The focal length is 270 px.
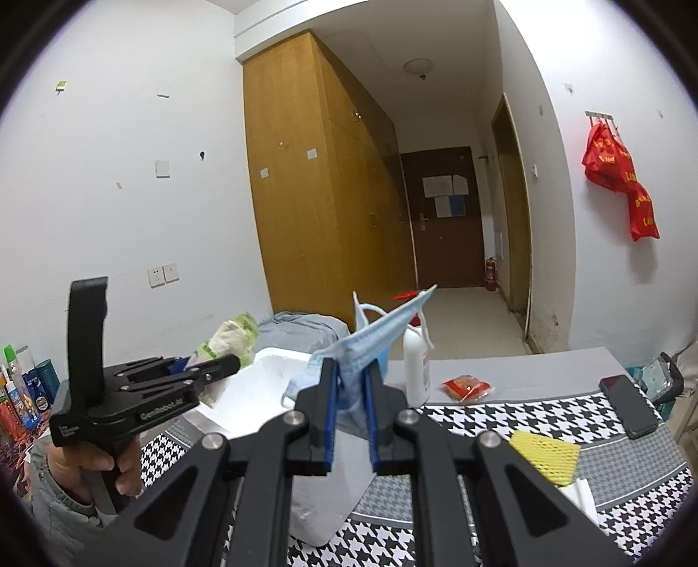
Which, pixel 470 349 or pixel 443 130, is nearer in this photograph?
pixel 470 349

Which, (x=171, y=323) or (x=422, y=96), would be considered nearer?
(x=171, y=323)

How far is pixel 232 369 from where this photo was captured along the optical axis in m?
0.214

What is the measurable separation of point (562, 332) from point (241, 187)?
6.969ft

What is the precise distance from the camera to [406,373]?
0.420m

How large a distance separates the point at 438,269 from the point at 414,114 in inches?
90.43

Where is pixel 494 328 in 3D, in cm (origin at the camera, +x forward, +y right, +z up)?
(226.4, 136.9, -29.9)

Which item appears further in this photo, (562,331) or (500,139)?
(500,139)

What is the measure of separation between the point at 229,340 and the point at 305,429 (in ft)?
0.556

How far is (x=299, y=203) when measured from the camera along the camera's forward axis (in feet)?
4.937

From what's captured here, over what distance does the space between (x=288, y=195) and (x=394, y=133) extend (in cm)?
261.0

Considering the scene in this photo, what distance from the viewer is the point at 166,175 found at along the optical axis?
3.281 ft

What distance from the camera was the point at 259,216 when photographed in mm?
1636

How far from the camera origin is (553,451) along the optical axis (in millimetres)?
231

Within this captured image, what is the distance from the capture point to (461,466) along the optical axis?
0.062m

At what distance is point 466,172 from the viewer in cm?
318.1

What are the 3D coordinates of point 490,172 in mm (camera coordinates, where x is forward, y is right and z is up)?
(2773, 1779, 1572)

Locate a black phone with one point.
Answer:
[628, 406]

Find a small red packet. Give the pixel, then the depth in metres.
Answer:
(467, 387), 0.417 metres

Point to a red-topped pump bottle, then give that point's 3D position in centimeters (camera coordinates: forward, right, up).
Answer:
(417,362), at (40.5, 10.7, -10.3)
